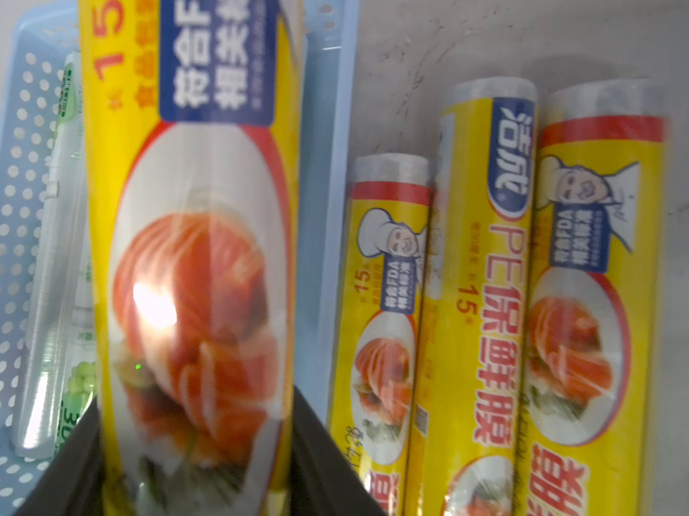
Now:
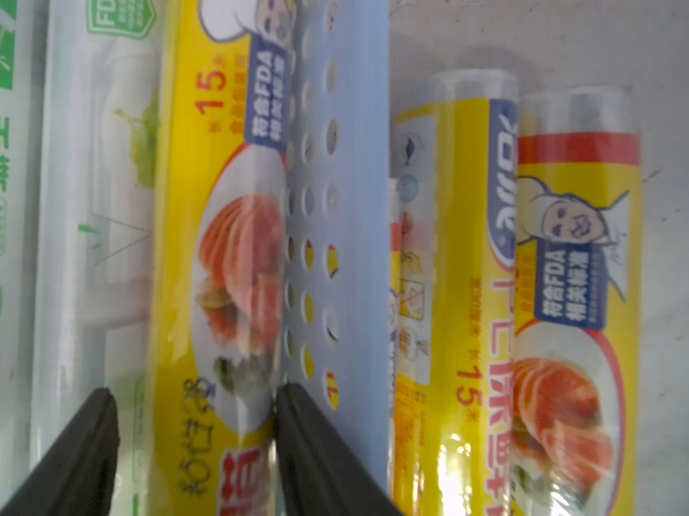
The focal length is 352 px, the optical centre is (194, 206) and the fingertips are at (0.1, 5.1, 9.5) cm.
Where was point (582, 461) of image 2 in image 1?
[581, 379]
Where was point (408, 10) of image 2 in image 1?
[471, 38]
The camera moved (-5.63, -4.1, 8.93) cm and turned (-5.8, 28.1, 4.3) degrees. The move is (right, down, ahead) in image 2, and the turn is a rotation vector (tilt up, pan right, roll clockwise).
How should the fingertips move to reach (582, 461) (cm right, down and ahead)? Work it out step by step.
Match in image 1: (581, 379)
Lens distortion: small
With the camera's turn undone = (581, 379) rotated by (5.8, -28.1, -4.3) degrees = (320, 280)
Disparity in x = 320 - 582 = -262 px
Pixels from centre = 320 - 194 = 126 px
Depth = (focal length * move right - pixels from centre * move ahead) / disparity = (352 * (-5.63) - 126 * 8.93) / (-262) = (-1981.76 - 1125.18) / (-262) = -3106.94 / (-262) = 11.9 cm
Right of the camera ~ 13.1 cm
Down from the camera ~ 8.1 cm
From the fingertips = (right, down, depth) - fingertips = (13.1, 8.1, 11.9) - (0.1, 5.1, 9.5) = (13.0, 3.0, 2.4) cm
Would closing now pinch that exact spot? no
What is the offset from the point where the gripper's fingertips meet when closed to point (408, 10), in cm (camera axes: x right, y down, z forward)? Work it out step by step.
Match in image 1: (471, 38)
Lens distortion: small
With the camera's turn undone = (471, 38) rotated by (5.8, -28.1, -4.3) degrees = (252, 20)
Disparity in x = 252 - 408 = -156 px
Pixels from centre = 252 - 194 = 58 px
Depth = (focal length * move right - pixels from centre * move ahead) / disparity = (352 * (-5.63) - 58 * 8.93) / (-156) = (-1981.76 - 517.94) / (-156) = -2499.7 / (-156) = 16.0 cm
Right of the camera ~ 9.7 cm
Down from the camera ~ -8.3 cm
From the fingertips = (right, down, depth) - fingertips = (9.7, -8.3, 16.0) - (0.1, 5.1, 9.5) = (9.6, -13.4, 6.5) cm
Would closing now pinch that exact spot? no
